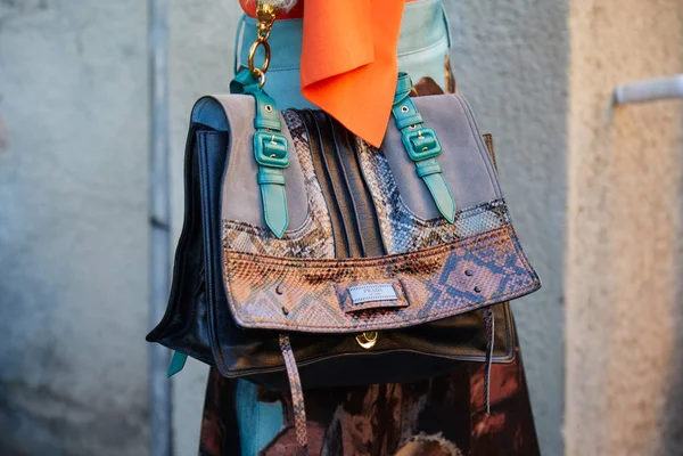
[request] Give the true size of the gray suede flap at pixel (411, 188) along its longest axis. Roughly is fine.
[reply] Maybe 29 cm.
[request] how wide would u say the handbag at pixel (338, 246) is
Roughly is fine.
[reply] That'd be about 32 cm.
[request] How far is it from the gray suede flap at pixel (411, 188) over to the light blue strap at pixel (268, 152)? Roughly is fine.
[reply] It's about 15 cm.
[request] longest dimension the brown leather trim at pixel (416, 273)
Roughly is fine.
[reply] I'd put the brown leather trim at pixel (416, 273) at 28 cm.
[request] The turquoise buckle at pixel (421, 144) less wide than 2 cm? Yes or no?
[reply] No
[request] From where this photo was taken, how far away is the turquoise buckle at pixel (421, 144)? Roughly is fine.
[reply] The camera is 111 cm from the turquoise buckle at pixel (421, 144).
